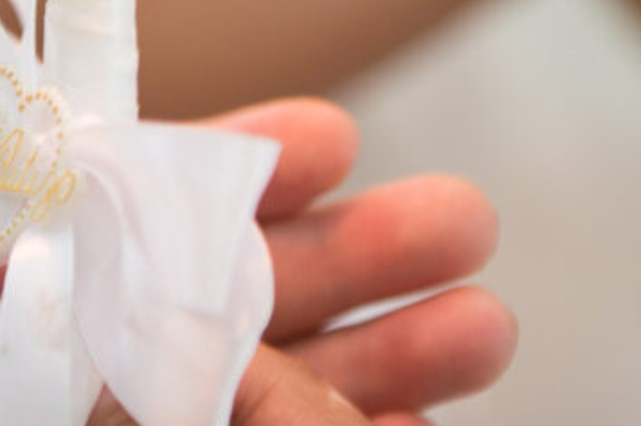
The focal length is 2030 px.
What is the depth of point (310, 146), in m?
0.446
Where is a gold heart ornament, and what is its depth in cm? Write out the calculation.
Location: (8, 155)
Edges: (2, 65), (11, 238)
Apparent span = √((11 - 2)² + (238 - 65)²) = 173 px
True span ≈ 3.5 cm
Depth = focal length × true span / apparent span = 2030 × 3.5 / 173 = 41.1 cm
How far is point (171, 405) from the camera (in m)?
0.387
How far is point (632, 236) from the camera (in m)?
0.832
